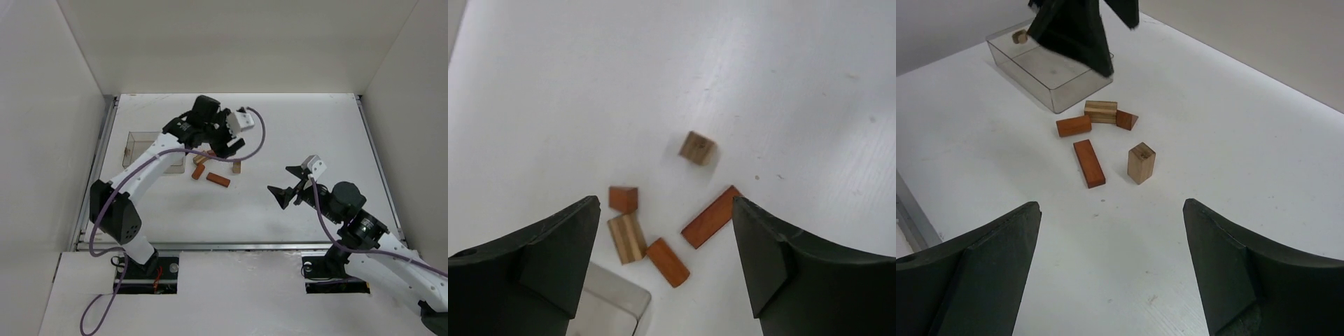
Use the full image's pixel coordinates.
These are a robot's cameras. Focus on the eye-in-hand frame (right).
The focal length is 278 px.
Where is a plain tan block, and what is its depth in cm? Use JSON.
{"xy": [1141, 163], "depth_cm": 40.0}
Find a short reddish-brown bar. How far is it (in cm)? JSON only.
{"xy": [1073, 126], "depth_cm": 48.6}
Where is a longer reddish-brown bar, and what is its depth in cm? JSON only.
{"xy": [1088, 163], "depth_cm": 45.1}
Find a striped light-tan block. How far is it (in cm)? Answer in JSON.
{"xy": [1101, 111], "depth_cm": 50.0}
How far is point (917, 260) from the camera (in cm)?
7.3
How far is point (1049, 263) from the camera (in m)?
0.372
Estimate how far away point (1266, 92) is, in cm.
58.6
